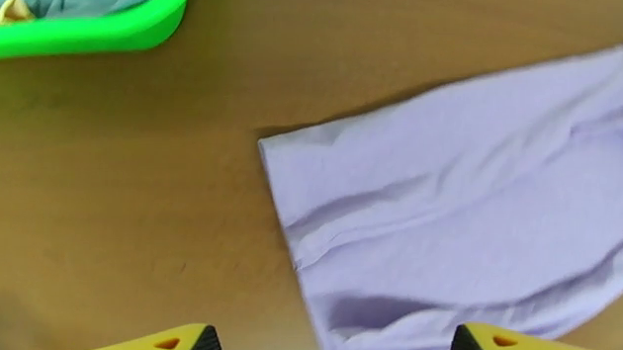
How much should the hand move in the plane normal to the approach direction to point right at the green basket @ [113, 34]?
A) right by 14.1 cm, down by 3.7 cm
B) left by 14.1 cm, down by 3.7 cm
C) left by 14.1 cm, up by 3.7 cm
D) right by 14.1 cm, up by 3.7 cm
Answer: C
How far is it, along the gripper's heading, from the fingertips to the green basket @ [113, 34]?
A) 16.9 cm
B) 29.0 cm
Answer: A
